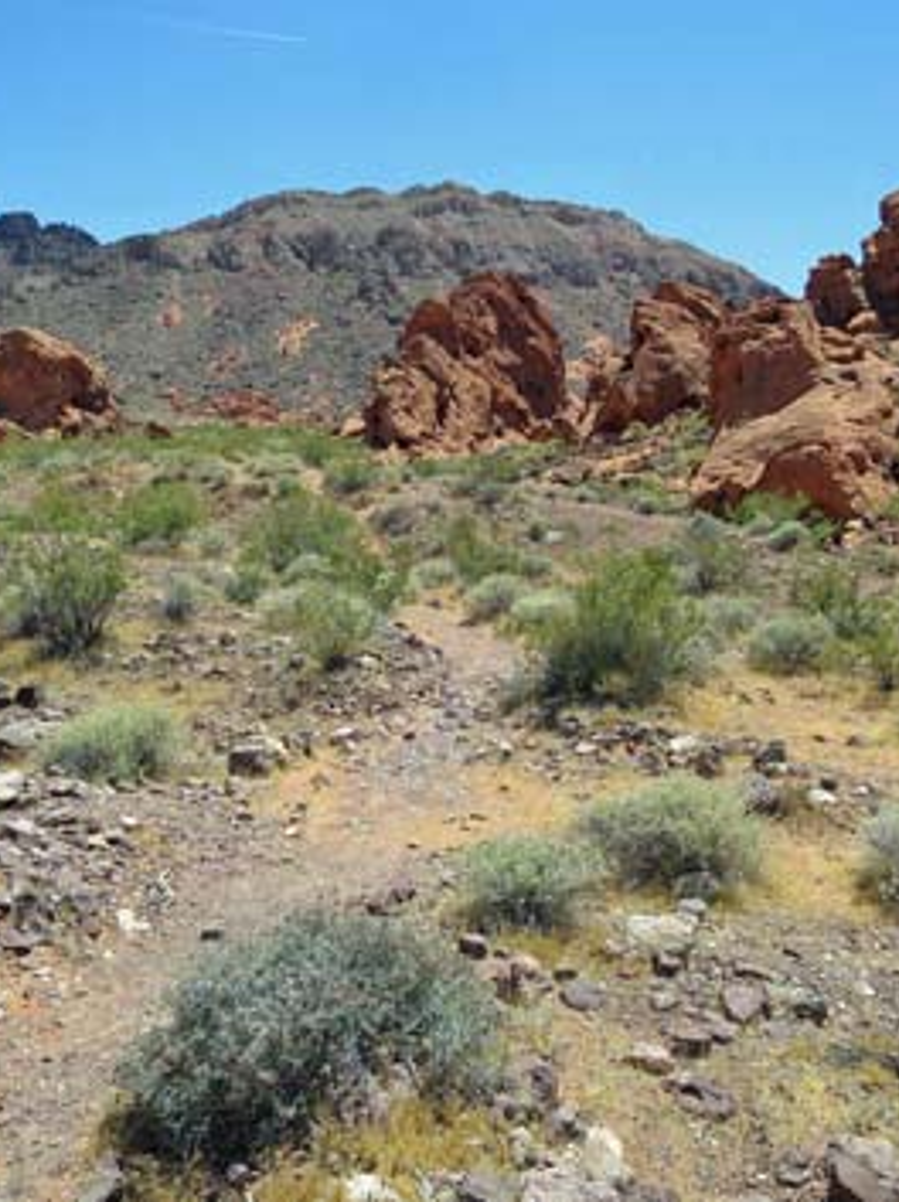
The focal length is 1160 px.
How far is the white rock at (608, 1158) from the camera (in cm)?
403.1
